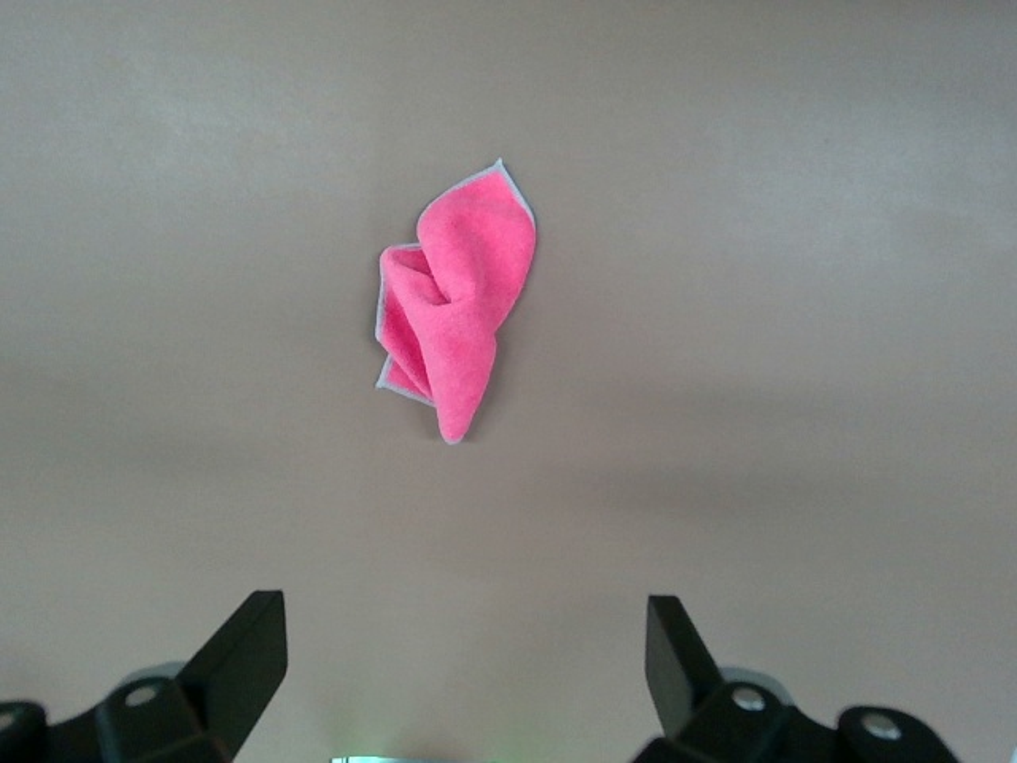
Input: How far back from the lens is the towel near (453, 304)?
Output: 48.5 centimetres
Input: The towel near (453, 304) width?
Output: 11.7 centimetres
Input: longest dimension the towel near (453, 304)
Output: 21.4 centimetres
